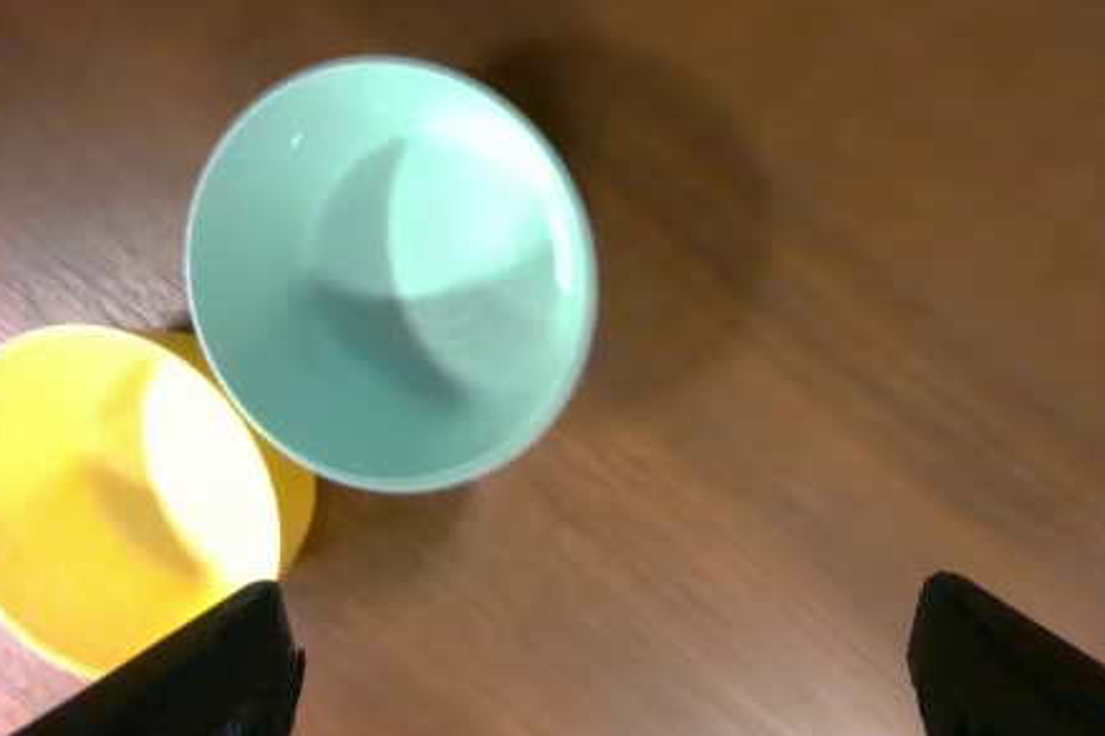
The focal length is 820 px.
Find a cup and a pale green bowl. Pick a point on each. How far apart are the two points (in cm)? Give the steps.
Cup: pixel (119, 505), depth ≈ 31.3 cm
Pale green bowl: pixel (389, 240), depth ≈ 28.3 cm
Gap in the image plane ≈ 15.0 cm
Depth gap = 31.3 - 28.3 = 3.0 cm
Straight-line distance = √(gap in the image plane² + depth gap²) = √(15.0² + 3.0²) = 15.3 cm
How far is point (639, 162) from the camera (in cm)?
26.9
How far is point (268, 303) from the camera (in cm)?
27.5
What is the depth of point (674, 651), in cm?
29.4
